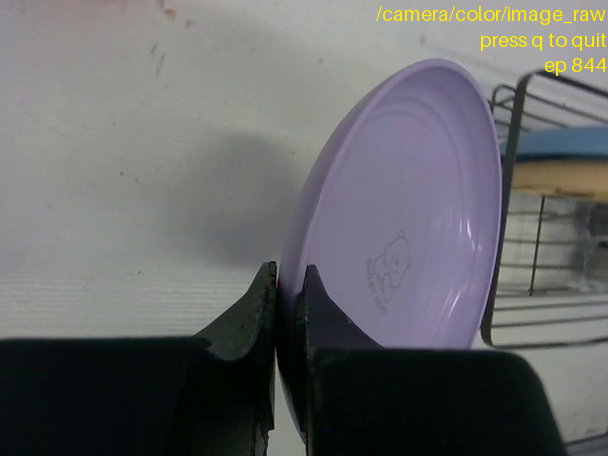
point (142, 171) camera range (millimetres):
295
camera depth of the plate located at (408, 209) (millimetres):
208
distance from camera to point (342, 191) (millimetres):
168
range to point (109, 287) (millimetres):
294
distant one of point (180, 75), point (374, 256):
point (180, 75)
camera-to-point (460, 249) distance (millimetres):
245
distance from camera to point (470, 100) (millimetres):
194
